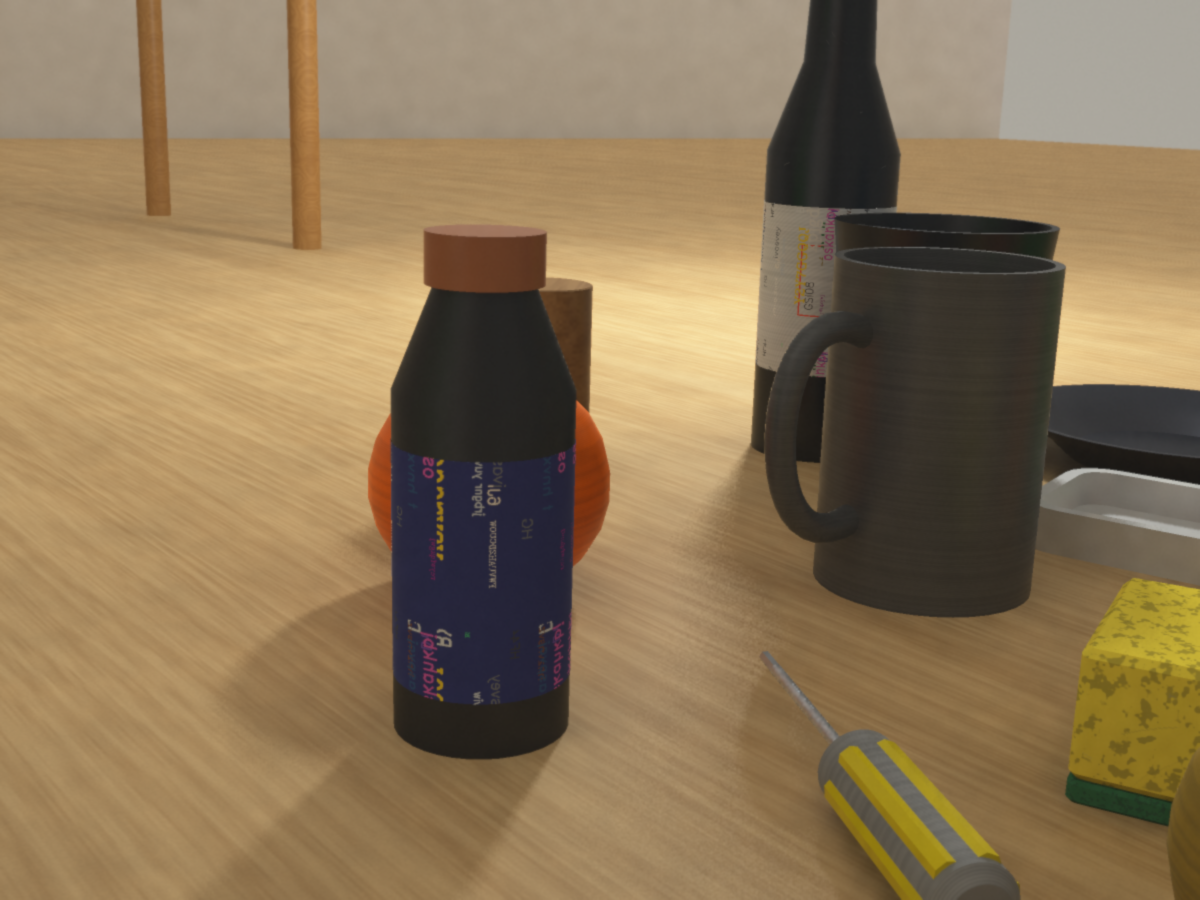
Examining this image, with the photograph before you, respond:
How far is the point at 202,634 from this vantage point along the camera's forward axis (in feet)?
1.414

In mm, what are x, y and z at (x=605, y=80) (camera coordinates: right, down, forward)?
(17, -1171, 4517)

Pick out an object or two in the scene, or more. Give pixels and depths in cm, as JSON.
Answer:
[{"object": "bottle", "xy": [482, 503], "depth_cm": 34.0}, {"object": "mug", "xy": [924, 427], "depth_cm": 44.9}]

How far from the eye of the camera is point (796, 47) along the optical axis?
196.90 inches

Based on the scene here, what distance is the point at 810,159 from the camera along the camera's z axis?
620mm

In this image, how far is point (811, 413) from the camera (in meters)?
0.646

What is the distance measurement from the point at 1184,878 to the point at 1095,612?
228 millimetres

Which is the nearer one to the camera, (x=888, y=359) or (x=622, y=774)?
(x=622, y=774)

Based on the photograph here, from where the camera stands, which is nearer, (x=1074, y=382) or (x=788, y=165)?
(x=788, y=165)

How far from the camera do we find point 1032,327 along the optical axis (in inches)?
17.53

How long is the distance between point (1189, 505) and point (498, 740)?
0.337 m

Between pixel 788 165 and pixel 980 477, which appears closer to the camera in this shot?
pixel 980 477

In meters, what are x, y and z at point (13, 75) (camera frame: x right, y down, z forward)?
(-1.408, -0.899, 3.423)

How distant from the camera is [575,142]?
419.8 centimetres

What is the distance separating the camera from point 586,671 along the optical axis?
0.412 meters

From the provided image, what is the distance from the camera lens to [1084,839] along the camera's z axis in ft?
1.071

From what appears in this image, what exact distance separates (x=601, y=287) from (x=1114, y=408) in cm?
55.0

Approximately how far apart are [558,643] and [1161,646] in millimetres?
145
